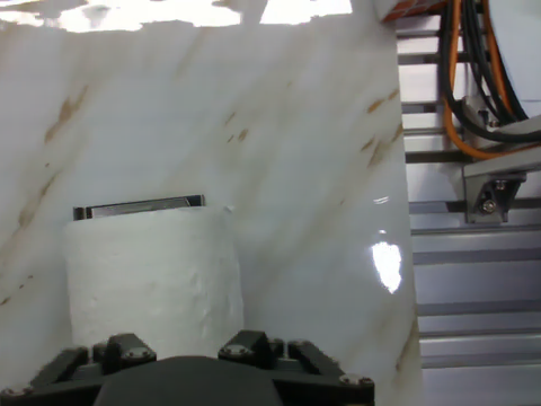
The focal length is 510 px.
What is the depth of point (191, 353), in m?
0.296
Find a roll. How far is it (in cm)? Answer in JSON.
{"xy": [153, 268], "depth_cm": 29.2}
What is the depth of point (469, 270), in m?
0.401
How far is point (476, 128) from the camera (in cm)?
37.2
